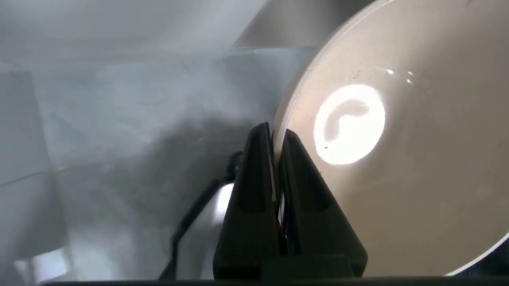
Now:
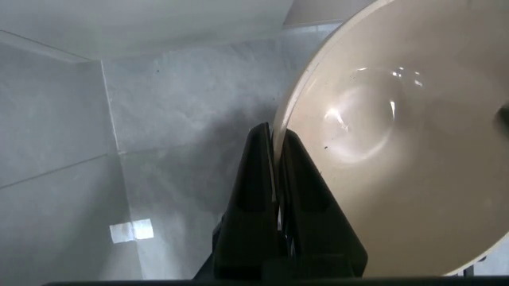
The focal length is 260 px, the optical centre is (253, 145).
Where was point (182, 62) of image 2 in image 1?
[129, 75]
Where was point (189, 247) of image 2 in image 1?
[138, 263]
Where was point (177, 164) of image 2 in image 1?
[124, 177]
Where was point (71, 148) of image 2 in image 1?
[4, 164]
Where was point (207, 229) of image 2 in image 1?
[158, 243]
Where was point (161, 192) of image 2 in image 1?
[105, 209]
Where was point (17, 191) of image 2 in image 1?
out of view
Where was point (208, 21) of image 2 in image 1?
[168, 39]
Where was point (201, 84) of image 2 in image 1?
[149, 97]
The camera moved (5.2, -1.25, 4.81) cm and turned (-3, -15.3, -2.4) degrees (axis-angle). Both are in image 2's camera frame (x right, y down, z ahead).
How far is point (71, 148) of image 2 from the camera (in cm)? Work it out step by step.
Same point in image 1: (4, 164)
Lens distortion: small
Corrected for the turn = (4, 164) rotated by (3, 15.3, 2.4) degrees = (112, 141)
Disparity in x = 112 - 71 = 41 px
Pixels from centre = 112 - 253 = -141 px
Depth = (focal length * move right - pixels from centre * move ahead) / disparity = (260 * 5.2 - (-141) * 4.81) / 41 = (1352 - (-678.21)) / 41 = 2030.21 / 41 = 49.5 cm
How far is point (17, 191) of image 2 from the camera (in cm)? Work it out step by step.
Same point in image 1: out of view, so can't triangulate
Estimated depth ~ 37.3 cm
